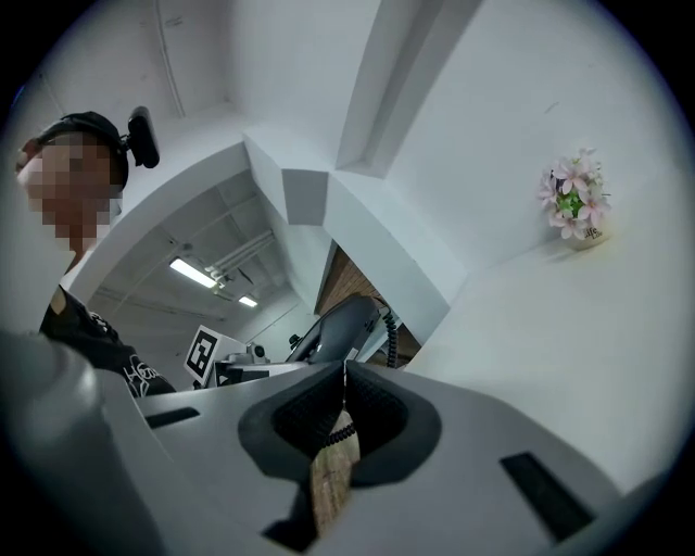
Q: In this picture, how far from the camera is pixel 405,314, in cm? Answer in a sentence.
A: The range from the camera to pixel 405,314 is 83.3 cm.
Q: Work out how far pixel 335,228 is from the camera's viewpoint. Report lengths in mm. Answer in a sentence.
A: The camera is separated from pixel 335,228 by 893 mm.
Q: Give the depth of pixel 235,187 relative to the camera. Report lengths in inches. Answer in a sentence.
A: Relative to the camera, pixel 235,187 sits at a depth of 71.7 in.
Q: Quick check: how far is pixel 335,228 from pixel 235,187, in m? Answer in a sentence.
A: The segment joining pixel 335,228 and pixel 235,187 has a length of 1.974 m.
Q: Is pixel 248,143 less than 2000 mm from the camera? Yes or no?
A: Yes.
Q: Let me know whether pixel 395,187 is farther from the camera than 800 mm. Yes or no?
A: No.
